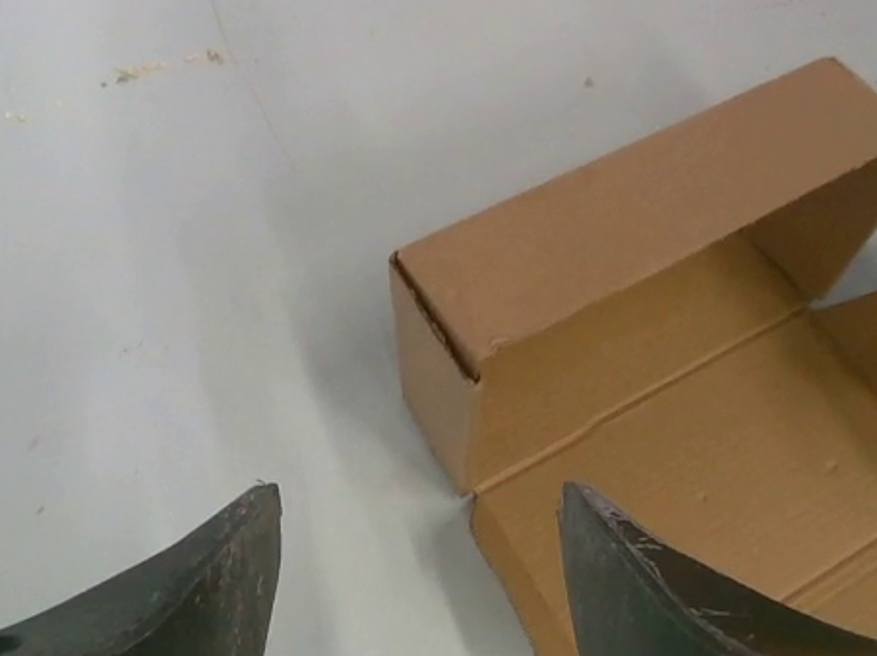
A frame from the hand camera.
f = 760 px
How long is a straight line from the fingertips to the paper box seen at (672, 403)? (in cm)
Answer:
about 19.2 cm
